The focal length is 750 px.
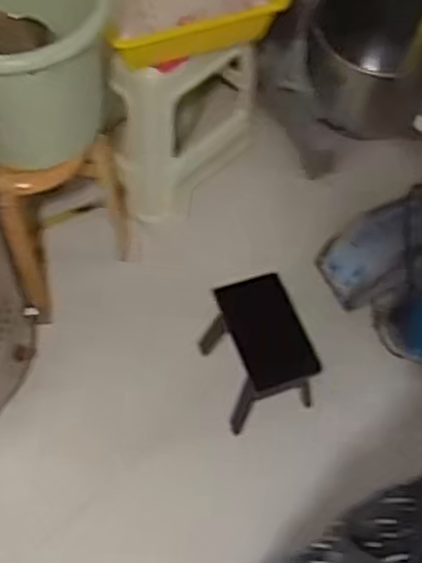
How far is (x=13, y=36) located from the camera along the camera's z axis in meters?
1.334

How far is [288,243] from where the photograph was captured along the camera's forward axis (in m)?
1.849

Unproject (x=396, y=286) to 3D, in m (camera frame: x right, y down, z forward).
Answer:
(0.343, 0.009, 1.374)

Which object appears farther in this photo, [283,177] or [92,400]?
[283,177]

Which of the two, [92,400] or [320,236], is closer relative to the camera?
[92,400]

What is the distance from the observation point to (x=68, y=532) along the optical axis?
1464 millimetres

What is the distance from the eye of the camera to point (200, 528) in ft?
4.921

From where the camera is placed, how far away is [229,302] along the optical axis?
1.481 meters

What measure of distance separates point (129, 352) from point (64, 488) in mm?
351

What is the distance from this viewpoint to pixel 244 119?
70.10 inches

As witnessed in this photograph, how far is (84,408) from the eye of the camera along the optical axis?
1.635 meters

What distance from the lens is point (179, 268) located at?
1811mm

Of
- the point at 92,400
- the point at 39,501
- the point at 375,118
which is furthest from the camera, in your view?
the point at 375,118

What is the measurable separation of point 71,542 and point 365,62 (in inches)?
48.72

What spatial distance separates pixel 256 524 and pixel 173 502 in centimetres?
17.8

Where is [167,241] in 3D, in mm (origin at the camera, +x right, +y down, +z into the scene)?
(-106, -97, 1808)

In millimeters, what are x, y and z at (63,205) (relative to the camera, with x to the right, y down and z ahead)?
(-343, -176, 1754)

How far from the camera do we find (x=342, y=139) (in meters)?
1.868

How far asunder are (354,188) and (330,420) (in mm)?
613

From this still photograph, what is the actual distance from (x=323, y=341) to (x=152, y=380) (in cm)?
45.5

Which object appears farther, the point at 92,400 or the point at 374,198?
the point at 374,198

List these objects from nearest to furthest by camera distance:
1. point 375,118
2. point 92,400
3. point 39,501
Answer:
point 39,501 < point 92,400 < point 375,118

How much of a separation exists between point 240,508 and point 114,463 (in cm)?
27.4
